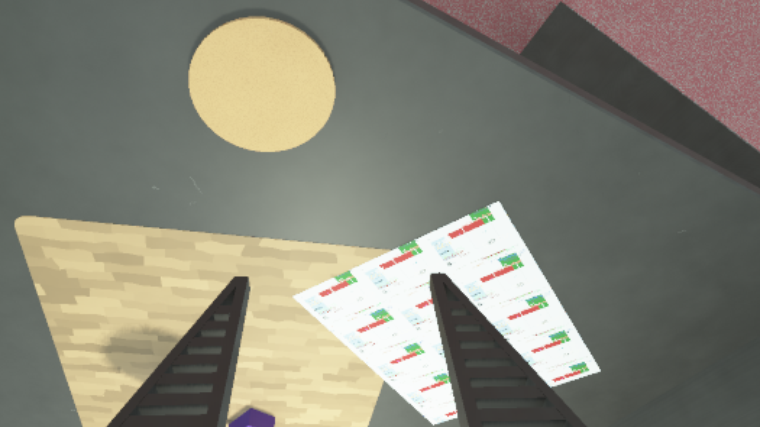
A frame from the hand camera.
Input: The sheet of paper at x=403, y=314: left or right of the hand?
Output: right
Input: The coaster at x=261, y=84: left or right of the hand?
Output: left
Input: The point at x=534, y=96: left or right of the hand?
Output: right
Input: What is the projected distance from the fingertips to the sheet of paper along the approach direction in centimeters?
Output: about 20.6cm
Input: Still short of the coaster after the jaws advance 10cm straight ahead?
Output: yep
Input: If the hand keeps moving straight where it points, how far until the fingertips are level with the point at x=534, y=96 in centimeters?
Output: about 19.5cm
